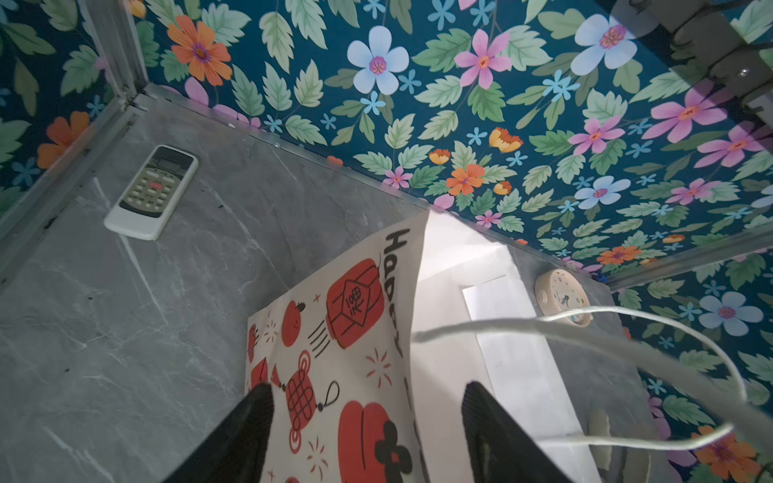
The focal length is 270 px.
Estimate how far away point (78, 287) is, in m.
0.292
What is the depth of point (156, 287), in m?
0.321
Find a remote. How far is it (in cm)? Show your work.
Pixel: (152, 192)
Edge pixels: (126, 235), (181, 150)
Size in pixels = sqrt((181 - 126)**2 + (235 - 150)**2) = 101 px
Real size ~ 13.1 cm
Depth = focal length * real size / size in pixels = 270 * 13.1 / 101 = 35.0 cm
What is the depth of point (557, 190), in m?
0.547
